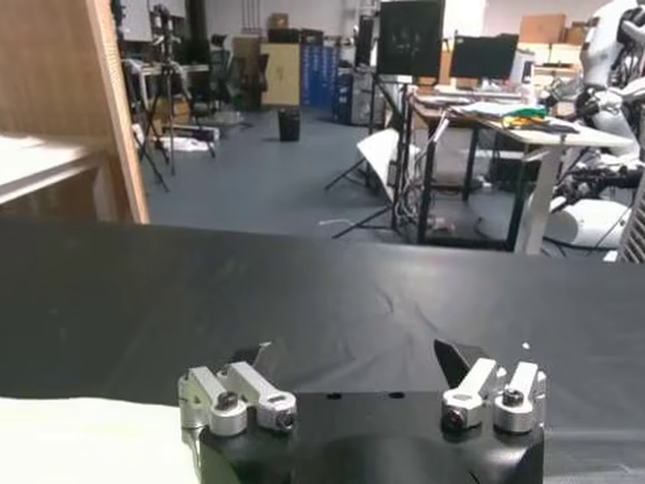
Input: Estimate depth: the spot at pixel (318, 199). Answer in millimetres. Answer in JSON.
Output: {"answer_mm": 3237}
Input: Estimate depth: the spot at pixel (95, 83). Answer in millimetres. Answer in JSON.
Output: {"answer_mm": 1394}
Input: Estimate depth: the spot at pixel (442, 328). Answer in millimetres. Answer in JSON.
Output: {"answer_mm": 410}
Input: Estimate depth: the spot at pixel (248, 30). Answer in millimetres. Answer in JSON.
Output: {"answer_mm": 6879}
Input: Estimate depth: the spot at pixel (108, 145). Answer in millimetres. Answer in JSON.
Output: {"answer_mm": 1202}
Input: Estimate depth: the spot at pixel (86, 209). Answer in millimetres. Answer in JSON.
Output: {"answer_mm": 1296}
